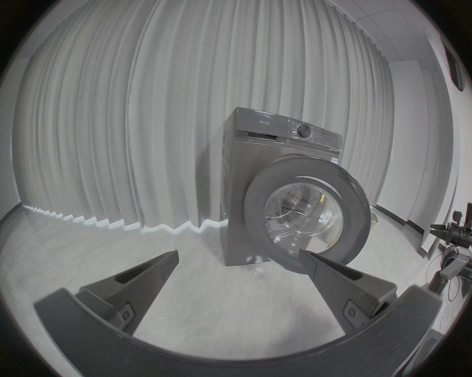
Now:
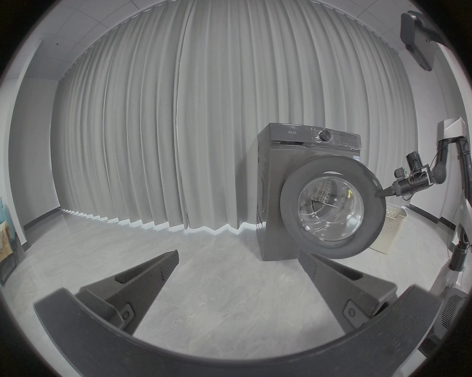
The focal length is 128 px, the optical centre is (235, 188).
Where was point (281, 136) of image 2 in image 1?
[249, 126]
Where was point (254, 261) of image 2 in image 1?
[217, 266]
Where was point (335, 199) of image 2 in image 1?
[308, 206]
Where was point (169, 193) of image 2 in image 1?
[120, 187]
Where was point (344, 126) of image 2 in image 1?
[321, 124]
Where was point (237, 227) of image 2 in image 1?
[198, 226]
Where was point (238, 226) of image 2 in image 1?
[200, 224]
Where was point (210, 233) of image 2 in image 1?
[169, 232]
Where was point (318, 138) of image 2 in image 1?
[295, 133]
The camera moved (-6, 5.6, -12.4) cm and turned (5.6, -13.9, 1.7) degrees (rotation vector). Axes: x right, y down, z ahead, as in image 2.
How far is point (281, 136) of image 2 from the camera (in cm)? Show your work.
Match in image 1: (249, 126)
Lens distortion: small
With the camera's turn undone = (249, 126) rotated by (-5.6, 13.9, -1.7) degrees = (279, 137)
Parallax in x = 279 - 281 = -2 px, too small to triangulate
Estimated depth: about 55.4 cm
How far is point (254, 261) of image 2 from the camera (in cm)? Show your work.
Match in image 1: (217, 266)
Lens distortion: too large to triangulate
Estimated depth: about 79.2 cm
